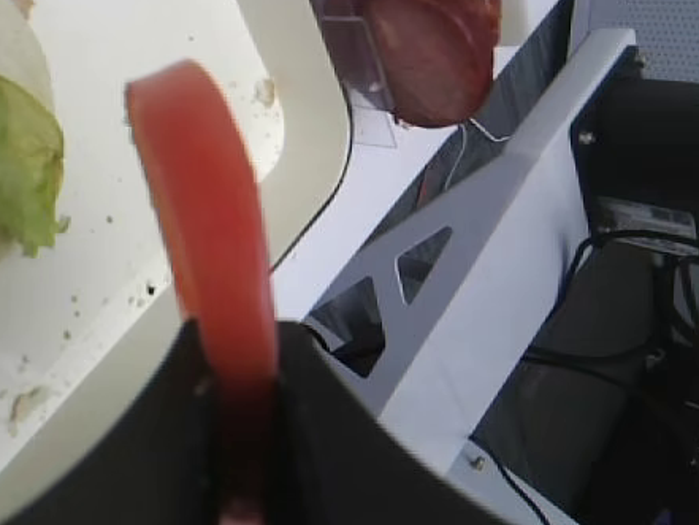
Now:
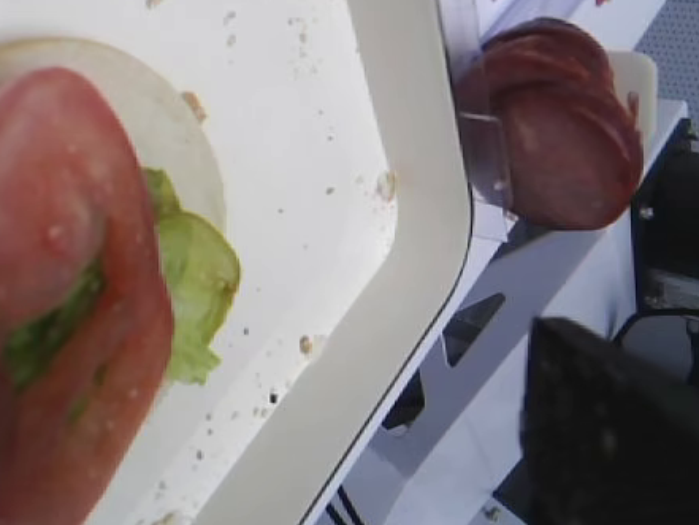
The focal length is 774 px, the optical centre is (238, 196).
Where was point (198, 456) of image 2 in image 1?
[66, 335]
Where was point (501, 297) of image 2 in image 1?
[449, 230]
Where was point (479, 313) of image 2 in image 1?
[430, 249]
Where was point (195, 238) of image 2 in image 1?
[12, 105]
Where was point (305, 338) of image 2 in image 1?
hidden
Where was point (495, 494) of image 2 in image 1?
[472, 438]
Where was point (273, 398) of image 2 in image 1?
[150, 290]
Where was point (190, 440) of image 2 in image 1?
[55, 319]
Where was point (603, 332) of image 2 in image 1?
[557, 262]
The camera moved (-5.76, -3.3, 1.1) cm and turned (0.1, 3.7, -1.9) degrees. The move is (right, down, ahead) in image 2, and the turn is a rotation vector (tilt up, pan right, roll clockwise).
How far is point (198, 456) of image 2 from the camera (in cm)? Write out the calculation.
In image 1: (66, 335)
Lens distortion: small
With the camera's turn undone = (66, 335) rotated by (-0.1, -3.7, 1.9) degrees = (8, 332)
Disparity in x = 8 − 198 = -190 px
Pixels from centre = 8 − 238 = -230 px
Depth = (focal length × move right − pixels from centre × move ahead) / disparity = (774 × (-5.76) − (-230) × 1.1) / (-190) = (-4458.24 − (-253)) / (-190) = -4205.24 / (-190) = 22.1 cm
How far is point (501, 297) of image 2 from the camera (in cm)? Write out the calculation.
In image 1: (449, 230)
Lens distortion: small
With the camera's turn undone = (449, 230) rotated by (-0.1, -3.7, 1.9) degrees = (395, 237)
Disparity in x = 395 − 501 = -106 px
Pixels from centre = 395 − 238 = 157 px
Depth = (focal length × move right − pixels from centre × move ahead) / disparity = (774 × (-5.76) − 157 × 1.1) / (-106) = (-4458.24 − 172.7) / (-106) = -4630.94 / (-106) = 43.7 cm
